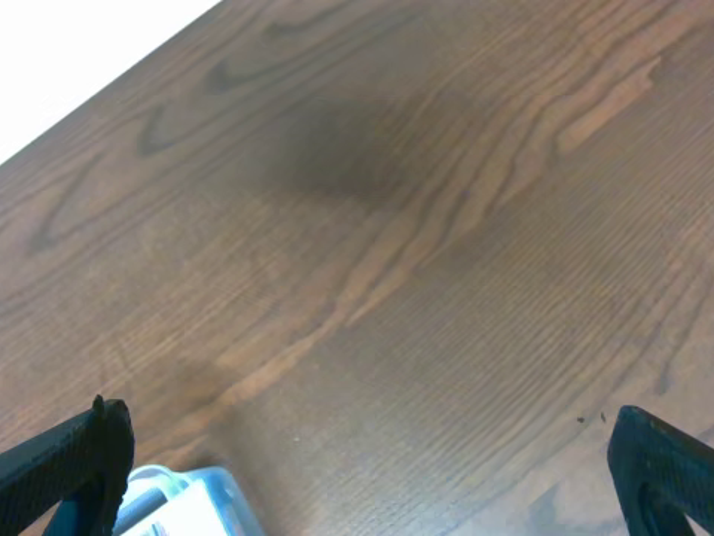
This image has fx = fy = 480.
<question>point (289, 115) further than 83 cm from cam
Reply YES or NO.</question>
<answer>NO.</answer>
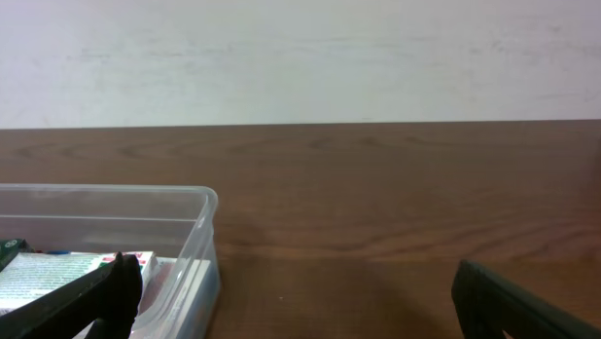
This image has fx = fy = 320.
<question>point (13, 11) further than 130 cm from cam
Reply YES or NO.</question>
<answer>NO.</answer>
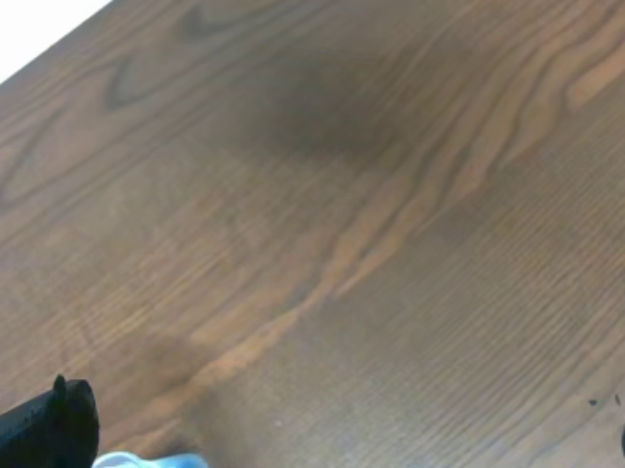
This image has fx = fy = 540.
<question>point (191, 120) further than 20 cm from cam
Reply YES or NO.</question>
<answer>YES.</answer>
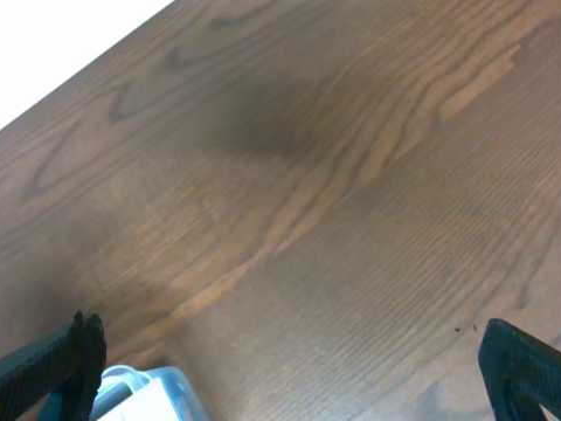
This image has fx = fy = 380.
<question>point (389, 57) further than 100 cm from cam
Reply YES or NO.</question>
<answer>NO.</answer>
